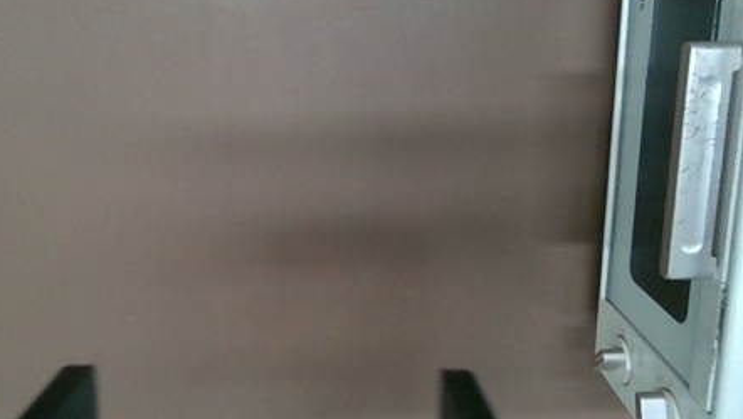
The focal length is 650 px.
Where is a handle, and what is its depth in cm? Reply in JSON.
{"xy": [706, 66], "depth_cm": 34.5}
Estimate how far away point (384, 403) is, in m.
0.601
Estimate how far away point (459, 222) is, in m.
0.563
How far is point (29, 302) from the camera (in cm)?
59.1
